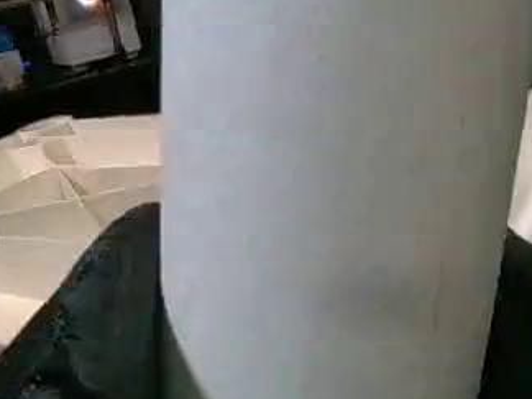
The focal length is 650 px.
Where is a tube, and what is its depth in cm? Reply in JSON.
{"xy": [355, 117], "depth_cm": 5.9}
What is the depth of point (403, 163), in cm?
6.0
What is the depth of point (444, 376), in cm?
6.9
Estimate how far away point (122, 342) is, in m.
0.069
